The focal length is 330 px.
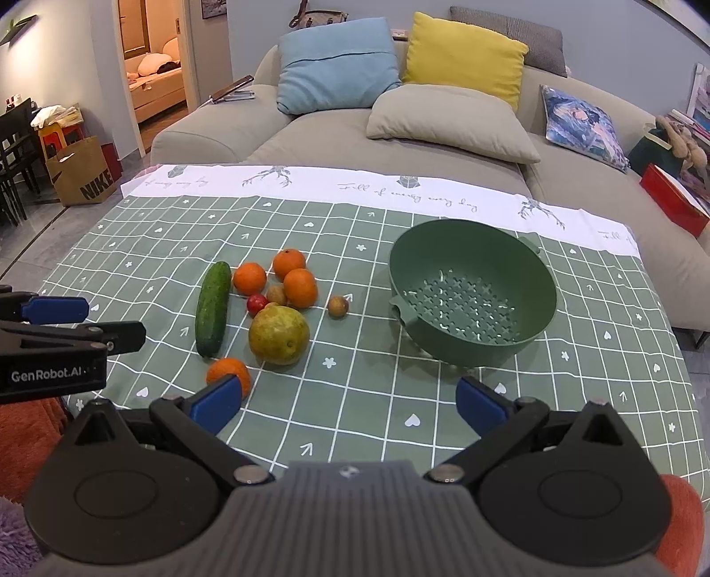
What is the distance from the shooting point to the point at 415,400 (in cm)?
32.7

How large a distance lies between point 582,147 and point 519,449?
3.904 ft

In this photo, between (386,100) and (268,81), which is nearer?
(386,100)

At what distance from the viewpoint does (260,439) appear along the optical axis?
0.295m

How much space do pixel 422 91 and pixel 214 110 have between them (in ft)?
2.126

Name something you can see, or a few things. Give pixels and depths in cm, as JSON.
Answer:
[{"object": "empty green colander bowl", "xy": [473, 291], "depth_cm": 43.3}]

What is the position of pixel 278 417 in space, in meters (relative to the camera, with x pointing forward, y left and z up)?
(0.312, 0.071, -0.117)

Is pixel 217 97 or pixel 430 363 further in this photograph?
pixel 217 97

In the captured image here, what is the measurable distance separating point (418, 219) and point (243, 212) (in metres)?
0.309

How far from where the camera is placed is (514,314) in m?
0.389

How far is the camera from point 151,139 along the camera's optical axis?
90.93 inches

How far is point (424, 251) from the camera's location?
41.8cm

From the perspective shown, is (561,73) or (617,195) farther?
(561,73)

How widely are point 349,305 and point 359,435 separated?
169mm

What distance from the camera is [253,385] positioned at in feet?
1.103

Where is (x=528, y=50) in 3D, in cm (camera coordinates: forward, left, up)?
(86.8, -68.5, 95.6)

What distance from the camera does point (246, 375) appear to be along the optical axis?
311mm

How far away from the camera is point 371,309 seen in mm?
412
